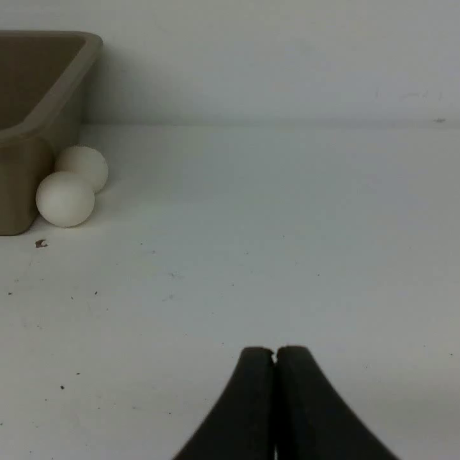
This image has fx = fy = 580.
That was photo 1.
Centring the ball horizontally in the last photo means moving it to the right.
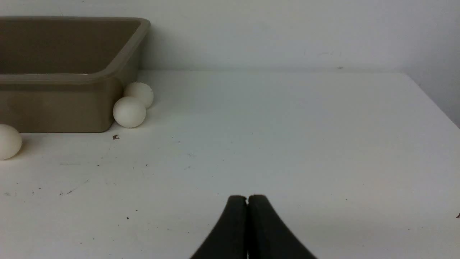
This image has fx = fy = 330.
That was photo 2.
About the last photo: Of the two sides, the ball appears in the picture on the left.
